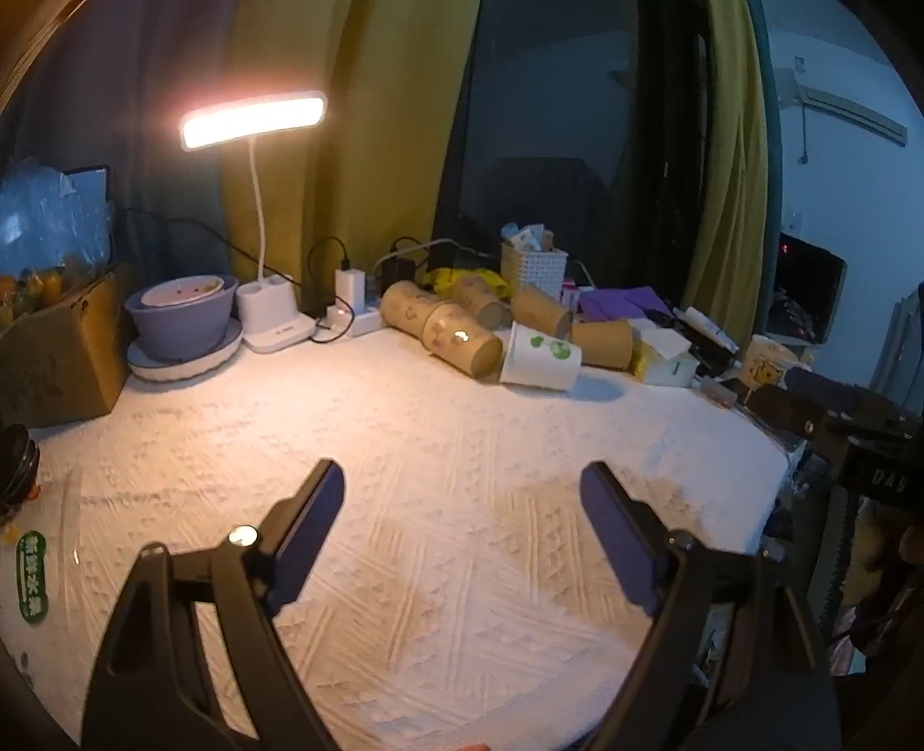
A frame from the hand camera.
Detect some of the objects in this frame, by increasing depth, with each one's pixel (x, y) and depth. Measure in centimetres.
purple plastic bowl: [188, 331]; 32.6 cm
white plate: [230, 346]; 37.3 cm
white paper cup: [534, 357]; 38.0 cm
white plate: [190, 289]; 38.2 cm
brown paper cup: [450, 333]; 40.0 cm
brown paper cup: [608, 345]; 43.9 cm
white desk lamp: [271, 319]; 45.1 cm
brown paper cup: [405, 307]; 48.2 cm
white power strip: [338, 319]; 50.0 cm
brown paper cup: [532, 308]; 53.4 cm
brown paper cup: [472, 294]; 54.2 cm
white plastic basket: [544, 270]; 61.0 cm

